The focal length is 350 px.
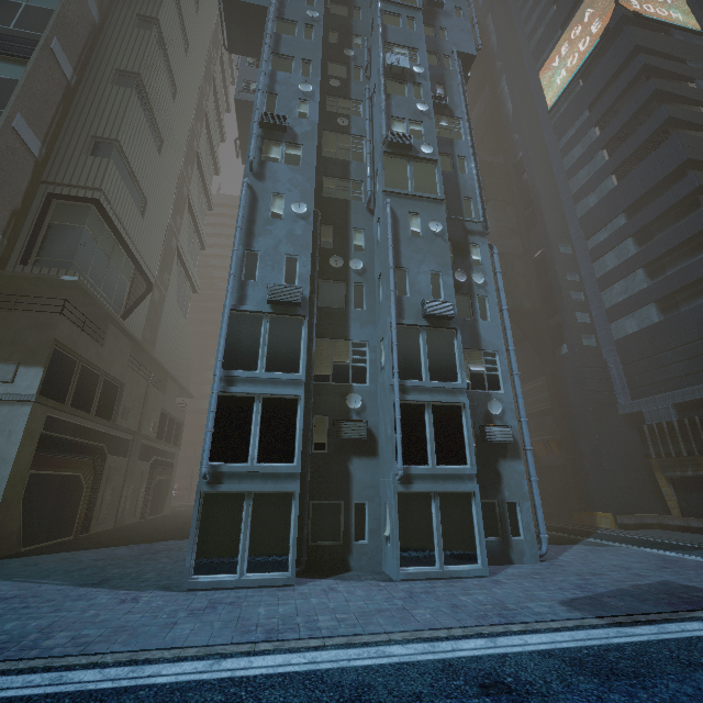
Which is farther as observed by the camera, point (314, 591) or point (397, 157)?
point (397, 157)

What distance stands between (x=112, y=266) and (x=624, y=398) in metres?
36.6

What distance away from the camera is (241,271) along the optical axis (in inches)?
518

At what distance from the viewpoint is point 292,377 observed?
1202 cm

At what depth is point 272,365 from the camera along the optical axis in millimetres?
12289

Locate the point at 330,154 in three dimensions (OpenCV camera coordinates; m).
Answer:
(-1.12, -10.27, 18.31)

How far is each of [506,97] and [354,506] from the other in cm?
4703

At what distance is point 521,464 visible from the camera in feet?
46.4

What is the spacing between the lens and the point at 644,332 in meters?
25.3

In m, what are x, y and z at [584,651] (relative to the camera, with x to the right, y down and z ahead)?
(4.12, 5.30, 6.20)

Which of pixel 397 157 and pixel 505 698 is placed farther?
pixel 397 157

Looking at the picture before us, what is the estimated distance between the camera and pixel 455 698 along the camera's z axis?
4.84 m

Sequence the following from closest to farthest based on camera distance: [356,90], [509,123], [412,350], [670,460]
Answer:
[412,350] < [356,90] < [670,460] < [509,123]

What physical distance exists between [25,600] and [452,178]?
23172mm

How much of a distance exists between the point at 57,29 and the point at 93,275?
1353cm

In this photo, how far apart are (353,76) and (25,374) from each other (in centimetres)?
2299

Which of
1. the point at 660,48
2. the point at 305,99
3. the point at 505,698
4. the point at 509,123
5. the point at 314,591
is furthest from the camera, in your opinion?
the point at 509,123

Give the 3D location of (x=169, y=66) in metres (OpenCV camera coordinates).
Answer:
(-14.48, -22.71, 28.00)

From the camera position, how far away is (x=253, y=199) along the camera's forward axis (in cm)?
1441

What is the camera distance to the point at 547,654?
611 centimetres

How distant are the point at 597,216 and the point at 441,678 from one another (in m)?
35.5

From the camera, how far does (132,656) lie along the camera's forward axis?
5.95 m

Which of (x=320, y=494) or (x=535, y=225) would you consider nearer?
(x=320, y=494)
